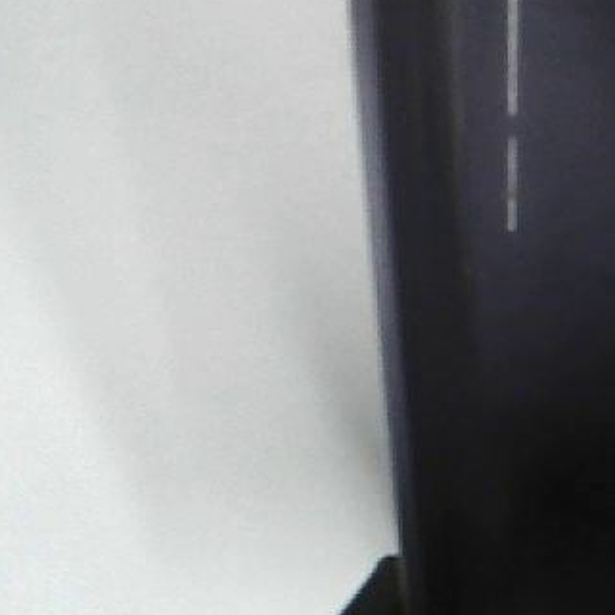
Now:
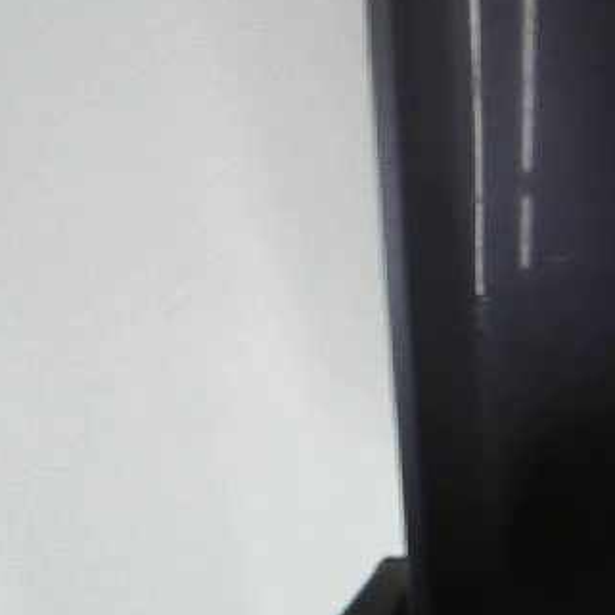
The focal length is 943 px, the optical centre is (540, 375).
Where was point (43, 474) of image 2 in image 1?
out of view
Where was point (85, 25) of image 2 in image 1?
out of view
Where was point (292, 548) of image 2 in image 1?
out of view
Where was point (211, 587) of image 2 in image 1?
out of view
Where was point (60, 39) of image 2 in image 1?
out of view
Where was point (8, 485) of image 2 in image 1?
out of view
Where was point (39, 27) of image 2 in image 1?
out of view
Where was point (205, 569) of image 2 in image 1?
out of view
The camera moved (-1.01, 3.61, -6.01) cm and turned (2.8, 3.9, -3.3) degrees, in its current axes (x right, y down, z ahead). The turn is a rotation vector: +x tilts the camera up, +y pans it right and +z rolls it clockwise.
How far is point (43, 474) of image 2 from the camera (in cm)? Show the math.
Match in image 1: out of view, so can't triangulate
Depth ≈ 21.2 cm
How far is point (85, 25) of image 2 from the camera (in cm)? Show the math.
Match in image 1: out of view, so can't triangulate
Depth ≈ 17.5 cm
